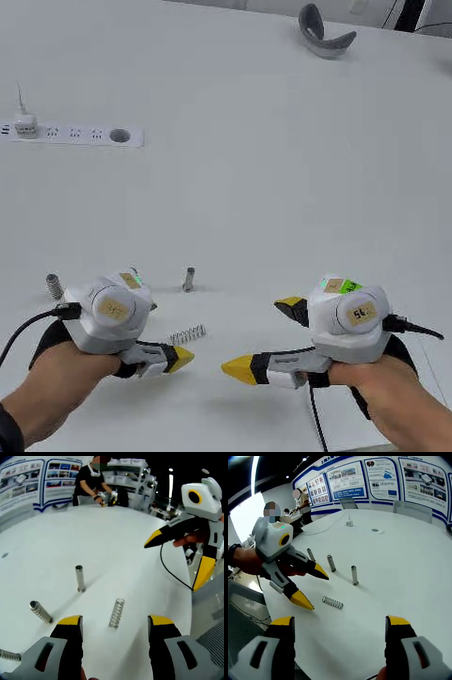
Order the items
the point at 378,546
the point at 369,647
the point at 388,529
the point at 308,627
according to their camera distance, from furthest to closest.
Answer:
the point at 388,529 → the point at 378,546 → the point at 308,627 → the point at 369,647

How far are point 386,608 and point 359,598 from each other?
0.226ft

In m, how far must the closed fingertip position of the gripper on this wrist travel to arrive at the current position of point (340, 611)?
0.088

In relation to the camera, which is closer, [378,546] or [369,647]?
[369,647]

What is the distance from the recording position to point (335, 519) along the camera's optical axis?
79.4 cm

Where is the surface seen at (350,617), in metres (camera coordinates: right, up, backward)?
(0.021, -0.106, -0.190)

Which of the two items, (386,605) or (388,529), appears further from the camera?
(388,529)

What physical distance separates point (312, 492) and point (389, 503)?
2688 mm

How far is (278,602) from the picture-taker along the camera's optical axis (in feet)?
0.823

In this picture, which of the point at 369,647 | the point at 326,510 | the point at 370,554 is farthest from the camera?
the point at 326,510

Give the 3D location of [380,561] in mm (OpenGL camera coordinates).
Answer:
(133, 23, -300)

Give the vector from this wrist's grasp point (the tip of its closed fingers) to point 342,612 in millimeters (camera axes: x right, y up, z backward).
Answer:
(1, -33, -78)

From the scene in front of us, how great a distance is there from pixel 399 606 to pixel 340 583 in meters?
0.163

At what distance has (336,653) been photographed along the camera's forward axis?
0.441 feet

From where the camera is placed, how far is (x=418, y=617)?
145 mm

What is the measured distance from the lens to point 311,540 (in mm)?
527

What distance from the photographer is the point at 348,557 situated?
342mm

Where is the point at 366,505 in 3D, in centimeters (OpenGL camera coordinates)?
(63.3, 150.4, -193.6)

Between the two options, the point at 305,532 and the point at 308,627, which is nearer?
the point at 308,627

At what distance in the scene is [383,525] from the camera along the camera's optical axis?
0.525 metres

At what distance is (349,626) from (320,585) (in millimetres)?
142

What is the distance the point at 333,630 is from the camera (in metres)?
0.174

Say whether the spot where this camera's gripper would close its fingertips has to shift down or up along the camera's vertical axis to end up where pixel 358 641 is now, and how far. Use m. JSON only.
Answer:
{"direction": "down", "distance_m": 0.074}

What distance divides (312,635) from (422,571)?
0.352 meters

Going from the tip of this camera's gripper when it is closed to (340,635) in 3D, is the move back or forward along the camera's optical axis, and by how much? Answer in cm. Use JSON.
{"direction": "forward", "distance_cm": 4.0}

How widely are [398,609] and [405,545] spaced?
0.949 feet

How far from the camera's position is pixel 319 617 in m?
0.202
